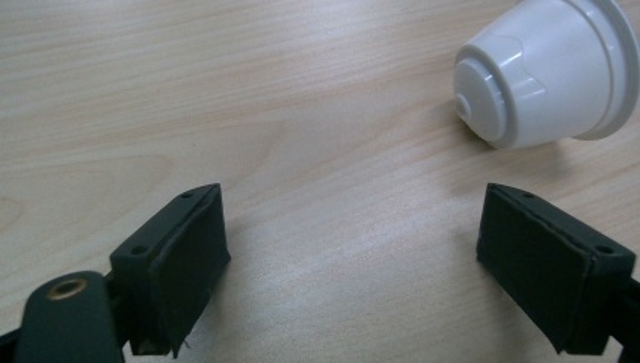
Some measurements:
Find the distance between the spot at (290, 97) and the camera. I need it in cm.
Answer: 14.3cm.
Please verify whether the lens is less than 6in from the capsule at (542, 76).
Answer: yes
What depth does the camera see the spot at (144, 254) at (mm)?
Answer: Estimated at 62mm.
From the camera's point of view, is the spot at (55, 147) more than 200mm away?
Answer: no
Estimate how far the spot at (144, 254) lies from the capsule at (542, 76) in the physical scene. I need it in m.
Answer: Around 0.112m.
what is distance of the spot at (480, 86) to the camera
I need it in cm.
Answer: 10.3cm from the camera.
